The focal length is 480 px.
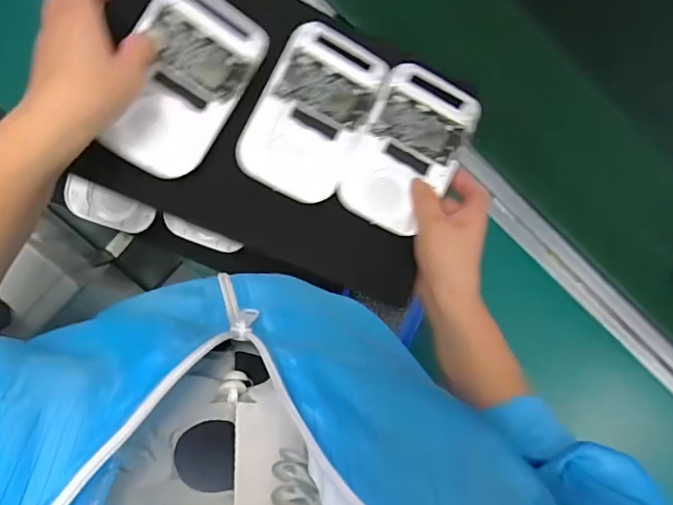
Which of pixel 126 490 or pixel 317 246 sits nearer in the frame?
pixel 126 490

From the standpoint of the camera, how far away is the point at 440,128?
499 millimetres

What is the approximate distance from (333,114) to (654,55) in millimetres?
775

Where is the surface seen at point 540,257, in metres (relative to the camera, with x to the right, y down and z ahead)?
(0.298, 0.007, 0.705)

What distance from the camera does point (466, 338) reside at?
431 millimetres

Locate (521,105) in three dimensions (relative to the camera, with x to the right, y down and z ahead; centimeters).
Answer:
(42.8, -33.9, 111.7)

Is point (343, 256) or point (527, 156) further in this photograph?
point (527, 156)

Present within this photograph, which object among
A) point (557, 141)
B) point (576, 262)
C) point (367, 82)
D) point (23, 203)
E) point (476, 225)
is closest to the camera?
point (23, 203)

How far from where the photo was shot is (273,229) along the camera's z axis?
1.948 ft

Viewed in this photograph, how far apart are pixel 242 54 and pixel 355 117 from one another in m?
0.12

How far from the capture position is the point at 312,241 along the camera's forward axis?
613 mm

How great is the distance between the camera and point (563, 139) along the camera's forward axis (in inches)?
40.32

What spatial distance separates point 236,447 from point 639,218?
0.88m

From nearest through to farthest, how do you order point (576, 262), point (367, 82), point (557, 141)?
1. point (367, 82)
2. point (576, 262)
3. point (557, 141)

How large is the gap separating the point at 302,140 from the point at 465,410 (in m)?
0.31

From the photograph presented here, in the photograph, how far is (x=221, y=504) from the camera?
174 millimetres

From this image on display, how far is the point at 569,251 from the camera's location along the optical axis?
69.6 centimetres

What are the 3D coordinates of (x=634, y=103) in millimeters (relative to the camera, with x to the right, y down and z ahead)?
(570, -284, 926)

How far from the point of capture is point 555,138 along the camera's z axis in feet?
3.42

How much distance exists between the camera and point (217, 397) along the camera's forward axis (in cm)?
21.9

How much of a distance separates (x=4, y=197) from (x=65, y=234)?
281 mm

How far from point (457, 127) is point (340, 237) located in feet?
0.64

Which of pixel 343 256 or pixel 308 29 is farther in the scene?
pixel 343 256
